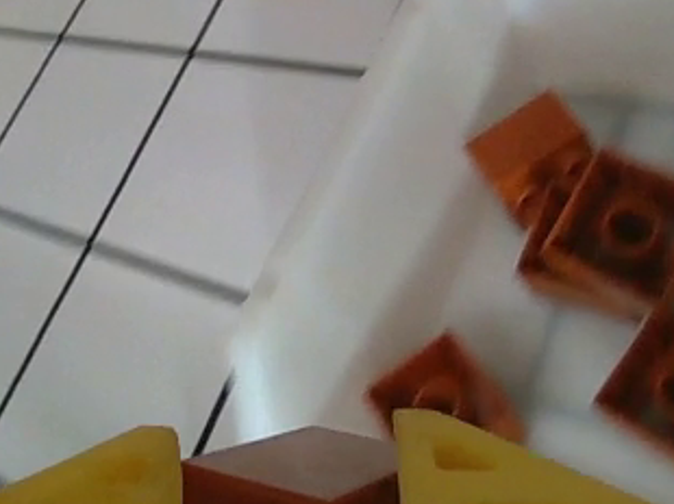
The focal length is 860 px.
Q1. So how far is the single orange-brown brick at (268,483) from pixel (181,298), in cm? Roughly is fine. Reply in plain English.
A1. 26 cm

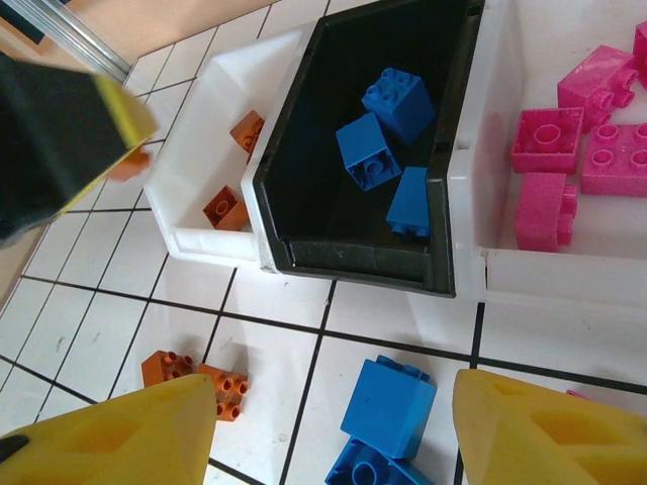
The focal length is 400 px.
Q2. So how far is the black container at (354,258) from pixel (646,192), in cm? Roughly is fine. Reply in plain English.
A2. 15 cm

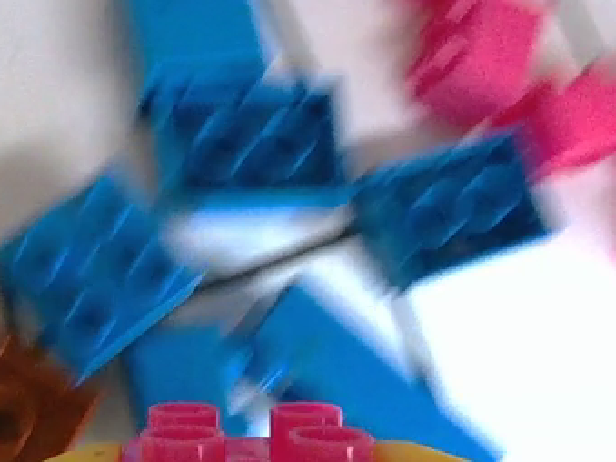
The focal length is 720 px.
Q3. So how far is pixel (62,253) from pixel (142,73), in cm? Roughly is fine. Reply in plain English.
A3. 5 cm

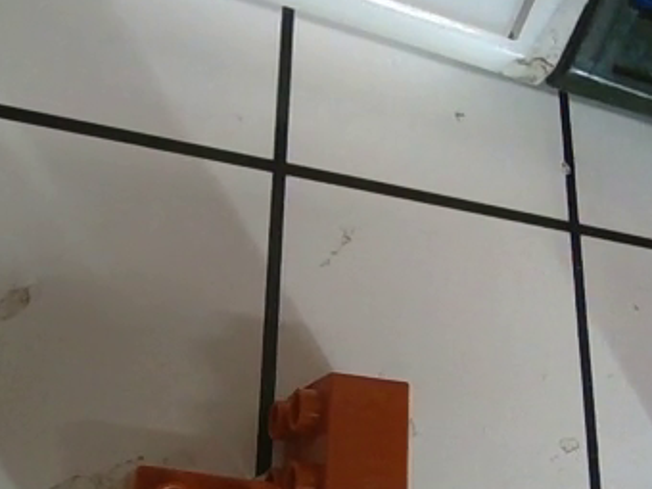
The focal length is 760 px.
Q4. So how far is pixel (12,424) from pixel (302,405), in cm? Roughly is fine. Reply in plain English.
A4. 6 cm

